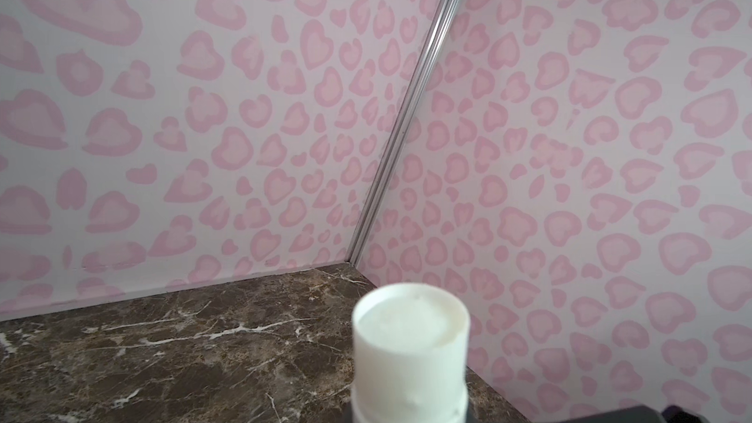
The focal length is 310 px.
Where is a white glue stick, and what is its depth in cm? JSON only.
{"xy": [409, 319], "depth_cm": 6.2}
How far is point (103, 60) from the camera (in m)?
0.39
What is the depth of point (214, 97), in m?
0.50
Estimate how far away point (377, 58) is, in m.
0.71
